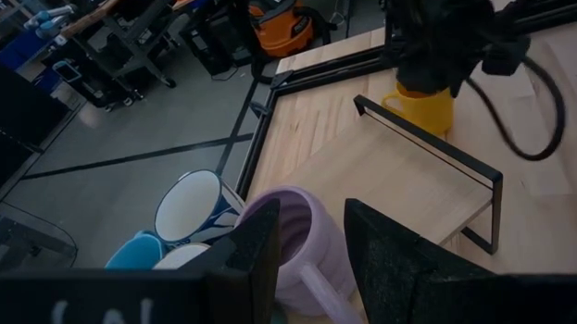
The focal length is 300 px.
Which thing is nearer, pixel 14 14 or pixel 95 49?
pixel 95 49

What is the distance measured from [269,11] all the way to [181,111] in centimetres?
138.1

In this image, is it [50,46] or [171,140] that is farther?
[50,46]

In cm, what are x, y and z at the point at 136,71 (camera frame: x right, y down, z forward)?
(-199.1, -118.3, 391.7)

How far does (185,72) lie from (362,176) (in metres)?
3.895

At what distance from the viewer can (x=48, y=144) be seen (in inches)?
169.94

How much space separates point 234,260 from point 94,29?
174.29 inches

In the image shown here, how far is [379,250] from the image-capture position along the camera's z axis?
2.97 inches

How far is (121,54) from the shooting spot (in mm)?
3664

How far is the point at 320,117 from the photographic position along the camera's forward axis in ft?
2.298

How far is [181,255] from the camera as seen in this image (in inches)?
9.86

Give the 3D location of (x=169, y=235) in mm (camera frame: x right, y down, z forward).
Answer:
(-116, 72, 291)

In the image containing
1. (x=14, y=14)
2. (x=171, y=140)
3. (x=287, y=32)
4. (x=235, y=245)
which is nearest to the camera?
(x=235, y=245)

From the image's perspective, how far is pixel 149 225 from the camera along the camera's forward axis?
7.082 feet

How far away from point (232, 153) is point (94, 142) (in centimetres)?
235.9

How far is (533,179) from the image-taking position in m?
0.413

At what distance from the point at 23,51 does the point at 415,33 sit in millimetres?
5458

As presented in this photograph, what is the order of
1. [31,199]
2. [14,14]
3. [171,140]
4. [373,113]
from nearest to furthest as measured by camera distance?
[373,113] < [171,140] < [31,199] < [14,14]

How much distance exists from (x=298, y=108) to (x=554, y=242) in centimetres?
55.2

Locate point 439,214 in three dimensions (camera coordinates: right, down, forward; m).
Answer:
(0.149, 0.052, 0.294)

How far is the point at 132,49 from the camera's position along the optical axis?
336.7cm

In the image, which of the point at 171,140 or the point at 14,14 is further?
the point at 14,14

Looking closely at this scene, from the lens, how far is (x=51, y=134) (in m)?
4.252
